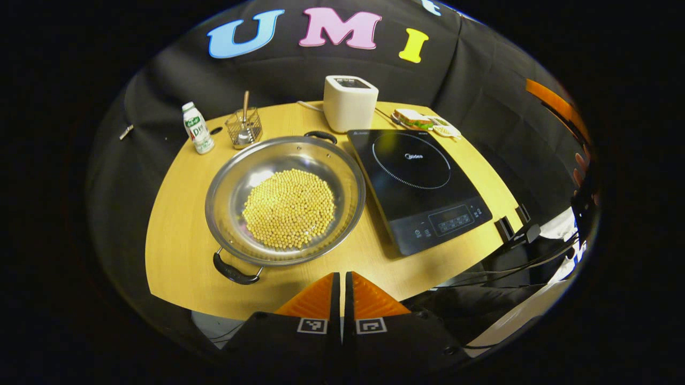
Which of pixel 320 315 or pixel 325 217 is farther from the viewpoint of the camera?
pixel 325 217

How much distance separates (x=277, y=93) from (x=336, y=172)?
2.159ft

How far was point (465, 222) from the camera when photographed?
26.6cm

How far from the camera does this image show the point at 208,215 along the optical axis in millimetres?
216

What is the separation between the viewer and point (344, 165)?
1.035 ft

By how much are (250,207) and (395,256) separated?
0.917 feet

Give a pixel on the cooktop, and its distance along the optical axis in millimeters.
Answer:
(419, 187), 307 millimeters

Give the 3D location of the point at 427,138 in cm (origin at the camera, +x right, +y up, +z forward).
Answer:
(22.9, 18.3, 42.5)

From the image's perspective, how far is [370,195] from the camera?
13.54 inches

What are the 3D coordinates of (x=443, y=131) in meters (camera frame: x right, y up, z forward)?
(0.378, 0.285, 0.549)

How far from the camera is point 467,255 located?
0.886 ft

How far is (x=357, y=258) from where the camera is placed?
0.266 m

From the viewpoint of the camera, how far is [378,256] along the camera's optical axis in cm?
26.9

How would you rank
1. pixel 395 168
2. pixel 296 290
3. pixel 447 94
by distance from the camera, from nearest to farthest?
1. pixel 296 290
2. pixel 395 168
3. pixel 447 94

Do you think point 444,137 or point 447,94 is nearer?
point 444,137

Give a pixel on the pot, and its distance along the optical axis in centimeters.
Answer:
(286,199), 31.3 centimeters

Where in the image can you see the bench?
(177, 235)

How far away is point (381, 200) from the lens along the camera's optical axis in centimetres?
28.4

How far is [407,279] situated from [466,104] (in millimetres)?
1125

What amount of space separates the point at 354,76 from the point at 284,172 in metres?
0.705
